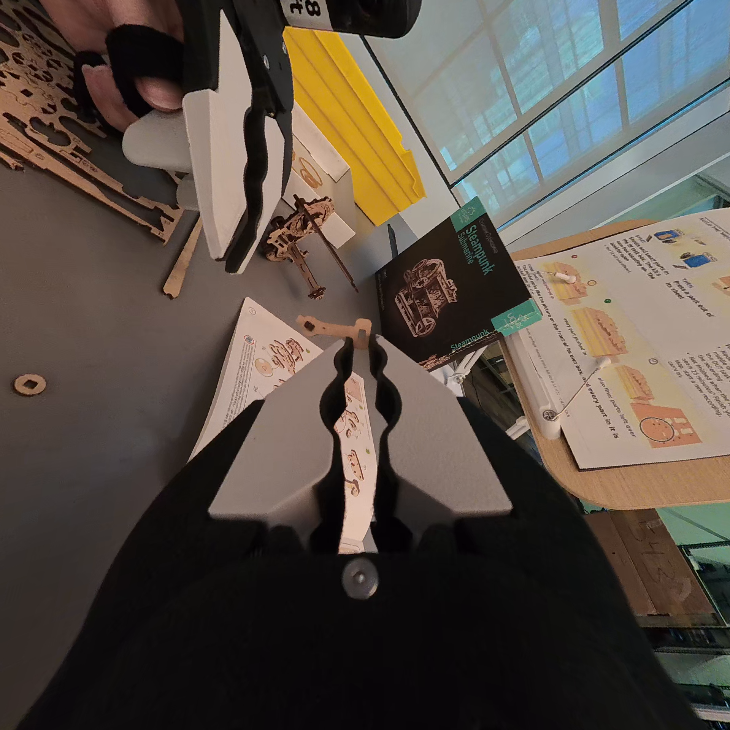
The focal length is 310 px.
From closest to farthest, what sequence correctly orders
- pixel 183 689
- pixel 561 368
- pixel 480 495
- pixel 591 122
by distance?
pixel 183 689
pixel 480 495
pixel 561 368
pixel 591 122

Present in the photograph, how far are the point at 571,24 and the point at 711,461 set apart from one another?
3267 mm

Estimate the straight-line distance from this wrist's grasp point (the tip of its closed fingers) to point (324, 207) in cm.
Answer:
17.6

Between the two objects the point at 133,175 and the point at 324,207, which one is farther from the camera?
the point at 324,207

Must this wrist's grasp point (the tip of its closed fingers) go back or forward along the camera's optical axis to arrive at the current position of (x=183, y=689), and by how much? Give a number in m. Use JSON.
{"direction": "back", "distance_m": 0.114}

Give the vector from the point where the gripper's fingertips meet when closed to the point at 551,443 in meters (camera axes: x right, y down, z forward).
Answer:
(0.174, 0.086, 0.129)

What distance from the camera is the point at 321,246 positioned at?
0.374 meters

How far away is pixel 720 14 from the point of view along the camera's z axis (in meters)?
2.087

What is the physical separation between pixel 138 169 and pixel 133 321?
122 millimetres

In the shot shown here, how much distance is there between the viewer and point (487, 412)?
3.571 metres

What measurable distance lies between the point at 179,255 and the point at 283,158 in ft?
0.309

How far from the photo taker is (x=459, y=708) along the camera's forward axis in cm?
3.8

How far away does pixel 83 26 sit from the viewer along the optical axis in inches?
6.31

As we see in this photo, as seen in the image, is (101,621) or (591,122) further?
(591,122)

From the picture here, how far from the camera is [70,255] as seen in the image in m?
0.156

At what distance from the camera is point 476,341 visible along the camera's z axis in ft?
1.045

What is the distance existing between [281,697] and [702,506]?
24.897 feet

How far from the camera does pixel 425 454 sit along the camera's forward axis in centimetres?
7.7

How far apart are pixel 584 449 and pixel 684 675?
6.184 metres

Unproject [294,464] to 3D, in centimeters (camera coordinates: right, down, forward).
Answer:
(-1.7, 2.4, 7.4)

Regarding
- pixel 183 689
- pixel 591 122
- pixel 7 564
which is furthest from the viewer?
pixel 591 122

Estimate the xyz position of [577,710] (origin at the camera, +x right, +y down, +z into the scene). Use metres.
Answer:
(0.026, 0.043, 0.038)

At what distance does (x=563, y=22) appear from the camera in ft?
6.886

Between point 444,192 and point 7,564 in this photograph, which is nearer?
point 7,564

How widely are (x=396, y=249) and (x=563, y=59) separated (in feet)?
9.634

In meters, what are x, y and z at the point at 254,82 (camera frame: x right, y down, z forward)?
(-0.061, -0.156, 0.169)

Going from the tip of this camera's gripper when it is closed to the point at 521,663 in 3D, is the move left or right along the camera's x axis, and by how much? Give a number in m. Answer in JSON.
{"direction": "right", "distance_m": 0.023}
